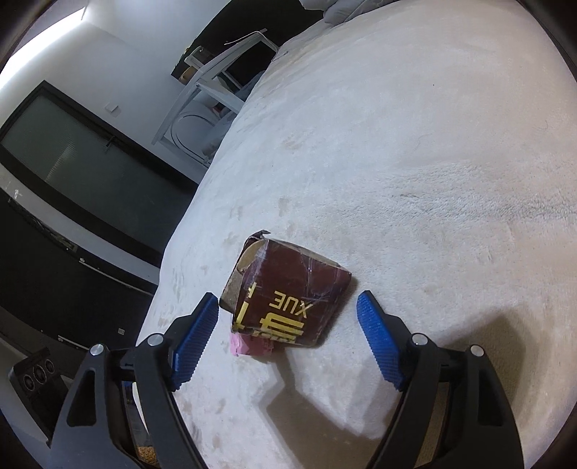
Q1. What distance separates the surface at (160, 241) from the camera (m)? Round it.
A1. 1.34

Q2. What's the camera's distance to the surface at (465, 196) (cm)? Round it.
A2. 9

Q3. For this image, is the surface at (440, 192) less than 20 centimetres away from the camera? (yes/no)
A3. yes

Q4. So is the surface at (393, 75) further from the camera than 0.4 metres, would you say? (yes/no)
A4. no

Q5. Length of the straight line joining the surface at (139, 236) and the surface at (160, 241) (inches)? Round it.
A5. 6

